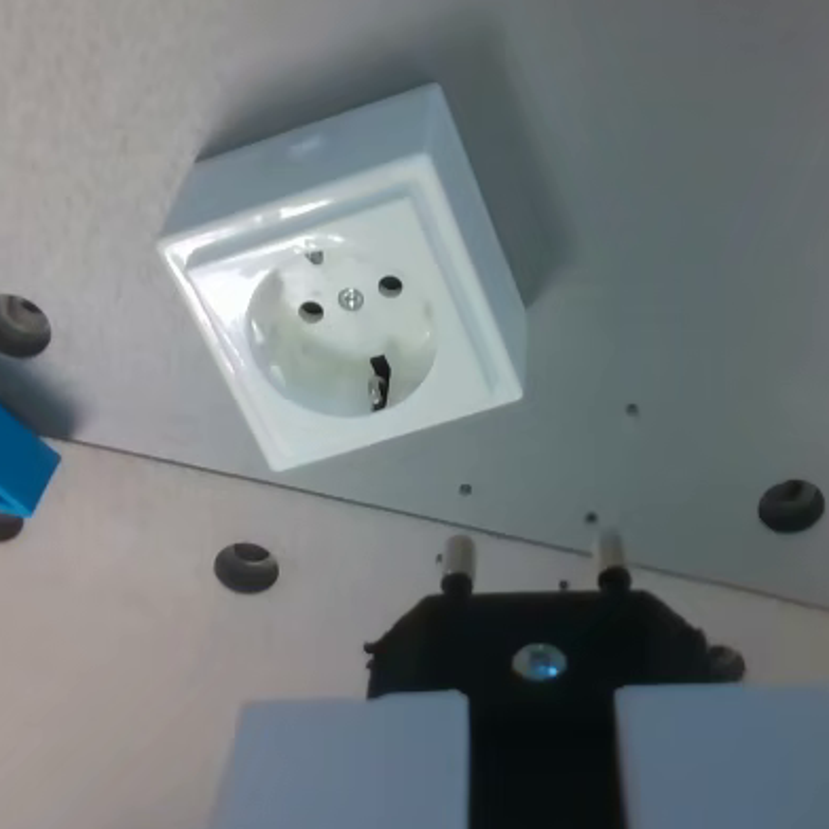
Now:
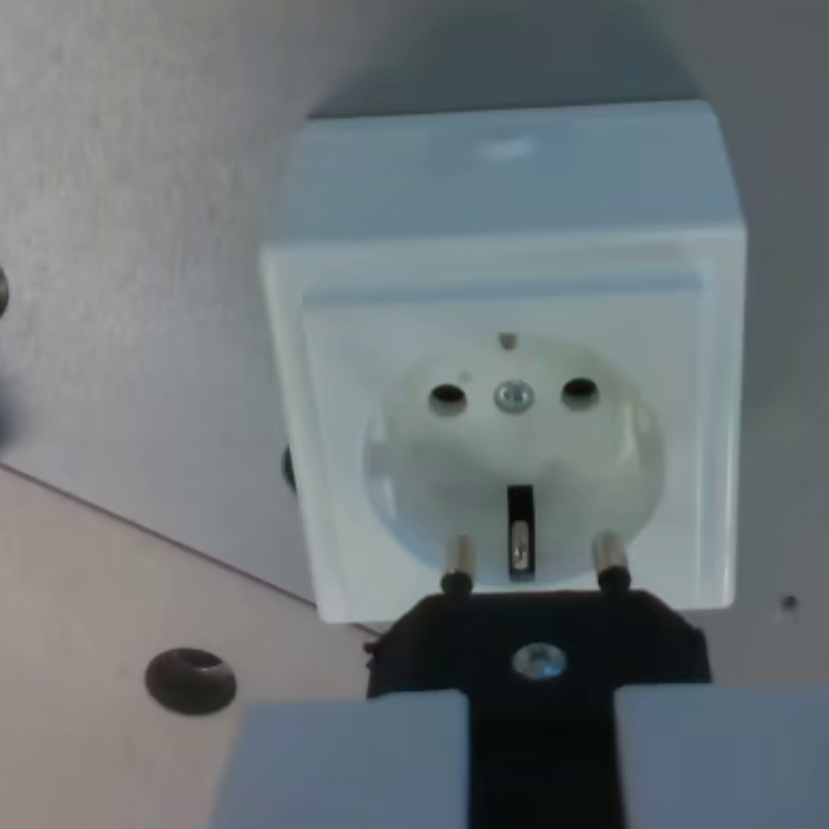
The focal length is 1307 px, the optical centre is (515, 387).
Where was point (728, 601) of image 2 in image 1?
[518, 397]
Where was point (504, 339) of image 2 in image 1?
[311, 257]
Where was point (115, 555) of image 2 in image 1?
[168, 488]
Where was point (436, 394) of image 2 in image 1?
[304, 309]
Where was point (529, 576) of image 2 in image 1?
[384, 408]
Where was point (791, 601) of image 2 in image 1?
[629, 407]
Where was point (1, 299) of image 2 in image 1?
[47, 332]
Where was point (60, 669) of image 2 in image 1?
[158, 580]
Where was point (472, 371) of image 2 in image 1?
[319, 288]
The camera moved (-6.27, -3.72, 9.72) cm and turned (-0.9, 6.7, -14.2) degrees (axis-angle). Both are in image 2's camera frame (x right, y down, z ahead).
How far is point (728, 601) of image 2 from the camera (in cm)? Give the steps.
In image 1: (518, 397)
Lens distortion: small
Corrected for the turn = (518, 397) rotated by (0.9, -6.7, 14.2) degrees = (366, 358)
Parallax in x = 366 - 728 = -362 px
Pixels from centre = 366 - 515 = -149 px
Depth = (focal length * move right - pixels from centre * move ahead) / parallax = (1307 * (-6.27) - (-149) * 9.72) / (-362) = (-8194.89 - (-1448.28)) / (-362) = -6746.61 / (-362) = 18.6 cm
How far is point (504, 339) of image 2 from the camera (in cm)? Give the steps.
In image 1: (311, 257)
Lens distortion: small
Corrected for the turn = (311, 257) rotated by (0.9, -6.7, 14.2) degrees = (194, 167)
Parallax in x = 194 - 504 = -310 px
Pixels from centre = 194 - 515 = -321 px
Depth = (focal length * move right - pixels from centre * move ahead) / parallax = (1307 * (-6.27) - (-321) * 9.72) / (-310) = (-8194.89 - (-3120.12)) / (-310) = -5074.77 / (-310) = 16.4 cm
